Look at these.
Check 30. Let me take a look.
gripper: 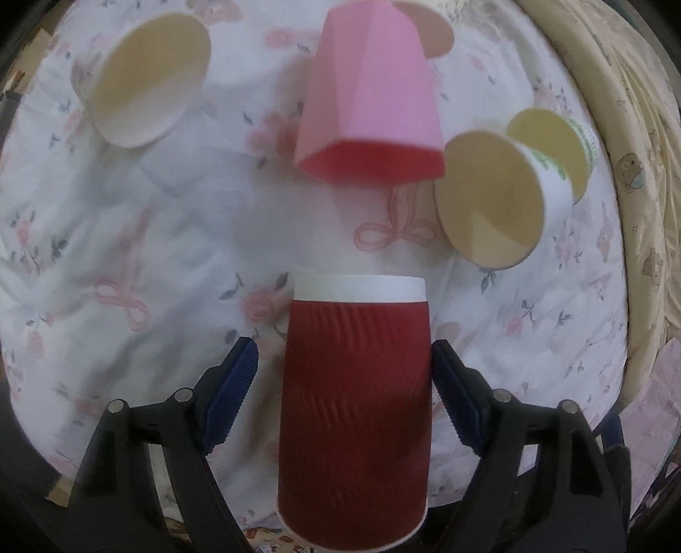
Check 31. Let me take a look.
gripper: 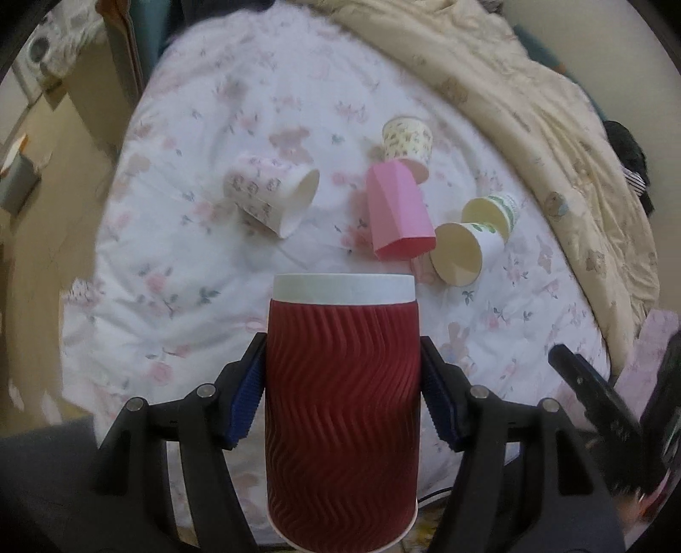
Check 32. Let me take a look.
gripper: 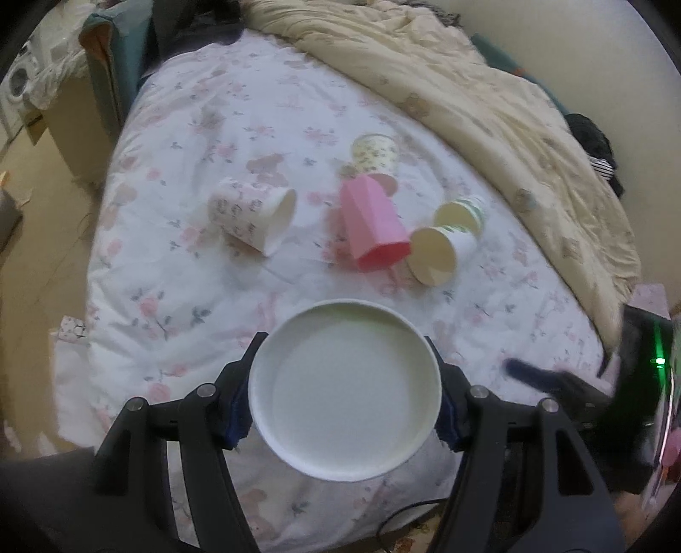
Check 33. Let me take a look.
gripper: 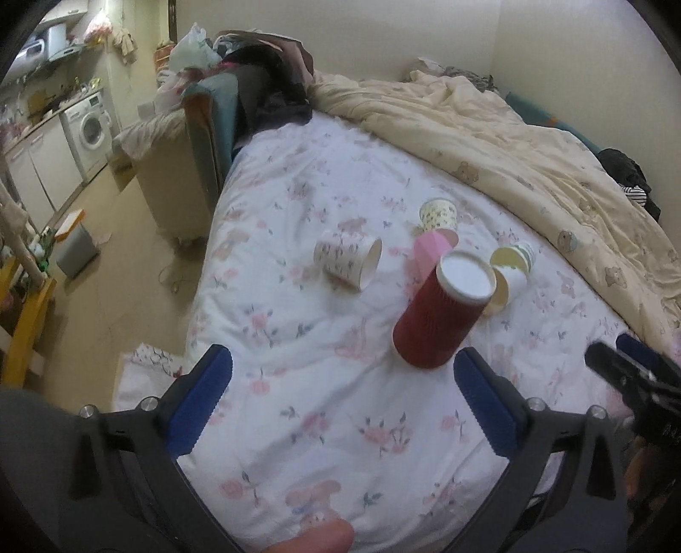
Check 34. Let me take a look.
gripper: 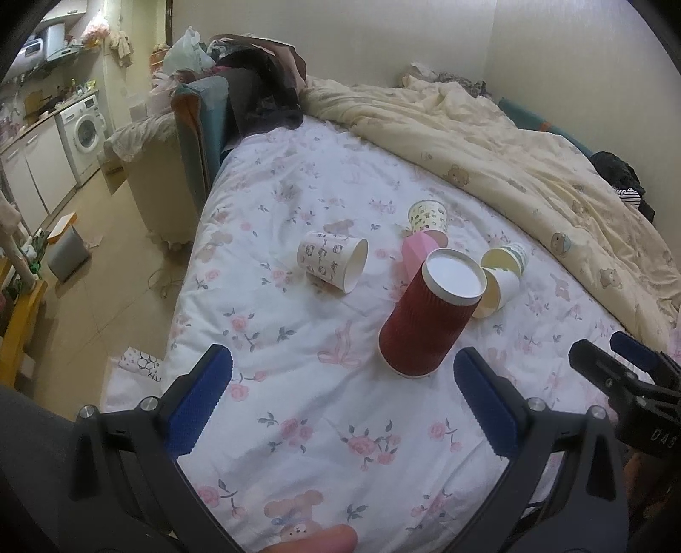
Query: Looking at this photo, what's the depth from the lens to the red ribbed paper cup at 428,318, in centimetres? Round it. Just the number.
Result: 22
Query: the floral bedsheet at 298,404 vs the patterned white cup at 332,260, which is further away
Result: patterned white cup
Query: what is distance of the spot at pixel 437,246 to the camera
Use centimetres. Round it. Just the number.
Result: 36
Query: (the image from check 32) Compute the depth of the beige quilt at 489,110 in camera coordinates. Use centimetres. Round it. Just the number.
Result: 51
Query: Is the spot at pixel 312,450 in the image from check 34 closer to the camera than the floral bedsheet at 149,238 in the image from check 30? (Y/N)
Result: N
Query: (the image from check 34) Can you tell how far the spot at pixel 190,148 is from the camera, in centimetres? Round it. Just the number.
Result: 44
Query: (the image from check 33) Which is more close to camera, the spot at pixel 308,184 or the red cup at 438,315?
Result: red cup at 438,315
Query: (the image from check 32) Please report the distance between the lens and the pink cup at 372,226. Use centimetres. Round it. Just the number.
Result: 26
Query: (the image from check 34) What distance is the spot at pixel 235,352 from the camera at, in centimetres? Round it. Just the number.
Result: 26
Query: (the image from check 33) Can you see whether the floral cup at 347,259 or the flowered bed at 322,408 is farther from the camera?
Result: floral cup
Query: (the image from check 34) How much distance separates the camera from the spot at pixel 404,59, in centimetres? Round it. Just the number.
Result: 121
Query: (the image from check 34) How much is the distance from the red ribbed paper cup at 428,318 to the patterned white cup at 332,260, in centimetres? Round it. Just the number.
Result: 13
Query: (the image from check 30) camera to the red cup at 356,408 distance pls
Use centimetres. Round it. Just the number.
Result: 9
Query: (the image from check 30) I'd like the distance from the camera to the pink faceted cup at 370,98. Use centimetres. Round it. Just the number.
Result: 8
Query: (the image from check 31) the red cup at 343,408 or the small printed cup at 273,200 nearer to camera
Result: red cup
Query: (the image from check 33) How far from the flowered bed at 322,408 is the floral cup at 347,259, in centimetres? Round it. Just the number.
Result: 17
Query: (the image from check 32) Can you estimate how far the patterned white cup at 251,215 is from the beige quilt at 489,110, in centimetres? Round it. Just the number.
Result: 67
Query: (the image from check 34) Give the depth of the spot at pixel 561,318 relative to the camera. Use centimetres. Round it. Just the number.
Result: 33
